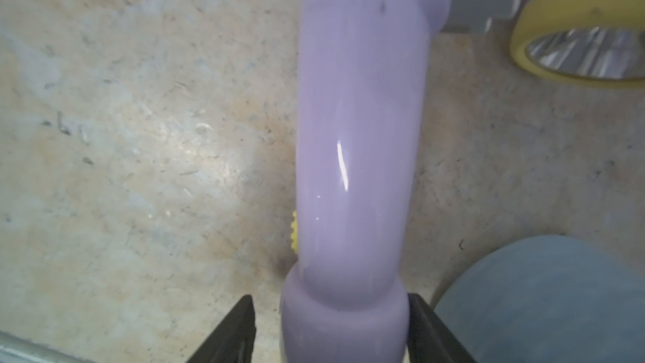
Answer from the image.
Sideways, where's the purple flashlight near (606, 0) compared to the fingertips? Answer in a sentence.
Measured sideways from the fingers, the position of the purple flashlight near (606, 0) is 6.1 centimeters right.
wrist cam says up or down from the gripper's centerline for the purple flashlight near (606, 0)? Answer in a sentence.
To point right at the purple flashlight near (606, 0), the image-frame shift for the gripper is up.
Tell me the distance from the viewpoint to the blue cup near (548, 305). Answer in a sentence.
Seen from the camera, the blue cup near (548, 305) lies at a depth of 8.8 centimeters.
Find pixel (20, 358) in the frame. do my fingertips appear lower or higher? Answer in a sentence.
The fingertips are higher in the frame.
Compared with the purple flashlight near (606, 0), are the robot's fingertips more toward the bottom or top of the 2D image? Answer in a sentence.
The robot's fingertips are closer to the bottom edge than the purple flashlight near (606, 0).
